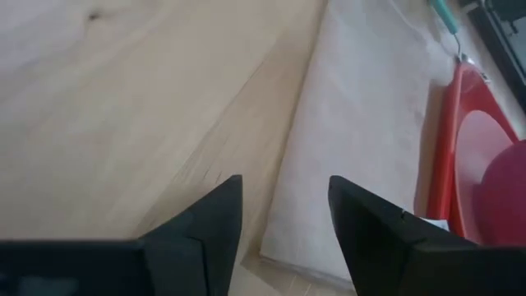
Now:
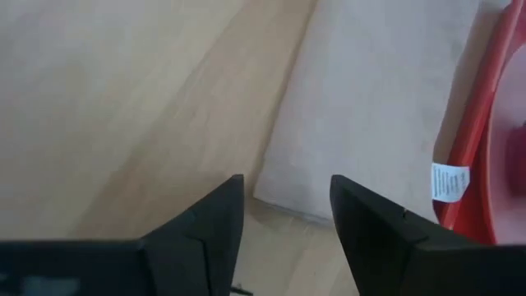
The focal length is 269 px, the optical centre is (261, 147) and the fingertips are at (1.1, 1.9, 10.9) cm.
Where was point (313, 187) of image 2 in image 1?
[316, 242]
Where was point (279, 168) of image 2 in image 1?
[281, 225]
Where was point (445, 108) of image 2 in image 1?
[417, 169]
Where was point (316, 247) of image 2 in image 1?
out of view
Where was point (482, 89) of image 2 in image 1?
[444, 150]
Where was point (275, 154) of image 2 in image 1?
[279, 209]
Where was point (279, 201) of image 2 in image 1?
[283, 257]
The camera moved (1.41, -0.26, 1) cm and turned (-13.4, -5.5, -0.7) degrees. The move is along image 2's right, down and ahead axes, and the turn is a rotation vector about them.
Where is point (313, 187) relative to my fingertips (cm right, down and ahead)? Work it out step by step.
In image 1: (316, 242)
Lens distortion: small
With the camera's turn undone = (316, 242) rotated by (13.4, 5.5, 0.7) degrees = (339, 178)
Parallax in x = 339 − 313 = 26 px
Pixels from centre = 339 − 261 = 78 px
Depth = (focal length × move right − pixels from centre × move ahead) ÷ parallax = (269 × 1.41 − 78 × 1) ÷ 26 = (379.29 − 78) ÷ 26 = 301.29 ÷ 26 = 11.6 cm
Right of the camera = (x − centre x) × depth ÷ focal length = (313 − 261) × 11.6 ÷ 269 = 2.2 cm
Down from the camera = (y − centre y) × depth ÷ focal length = (187 − 147) × 11.6 ÷ 269 = 1.7 cm
From the fingertips = (right, down, depth) − fingertips = (2.2, 1.7, 11.6) − (1.1, 1.9, 10.9) = (1.1, -0.2, 0.7) cm
Between the fingers? maybe
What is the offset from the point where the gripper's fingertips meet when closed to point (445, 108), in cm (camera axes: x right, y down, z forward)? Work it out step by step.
In image 1: (417, 169)
Lens distortion: small
With the camera's turn undone = (417, 169) rotated by (13.4, 5.5, 0.7) degrees = (455, 107)
Parallax in x = 455 − 445 = 10 px
Pixels from centre = 455 − 261 = 194 px
Depth = (focal length × move right − pixels from centre × move ahead) ÷ parallax = (269 × 1.41 − 194 × 1) ÷ 10 = (379.29 − 194) ÷ 10 = 185.29 ÷ 10 = 18.5 cm
Right of the camera = (x − centre x) × depth ÷ focal length = (445 − 261) × 18.5 ÷ 269 = 12.7 cm
Down from the camera = (y − centre y) × depth ÷ focal length = (108 − 147) × 18.5 ÷ 269 = -2.7 cm
From the fingertips = (right, down, depth) − fingertips = (12.7, -2.7, 18.5) − (1.1, 1.9, 10.9) = (11.6, -4.6, 7.6) cm
Between the fingers? no
